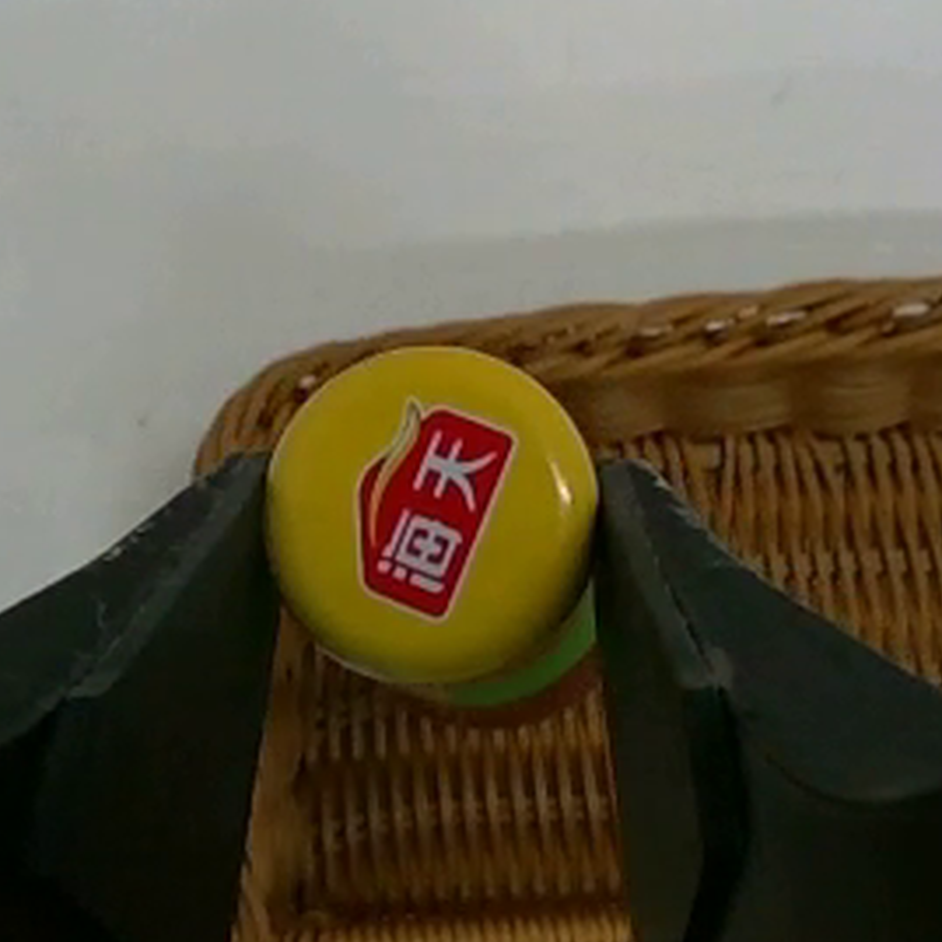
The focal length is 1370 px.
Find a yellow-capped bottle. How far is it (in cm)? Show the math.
Position in the image: (428, 509)
Edges: (430, 348), (430, 698)
Size in pixels = 698 - 348 = 350 px
Actual size ≈ 3.4 cm
Distance from the camera = focal length * actual size / size in pixels = 1370 * 3.4 / 350 = 13.3 cm
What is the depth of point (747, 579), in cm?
10.4
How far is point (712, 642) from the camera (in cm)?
9.1
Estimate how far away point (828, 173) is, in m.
0.376
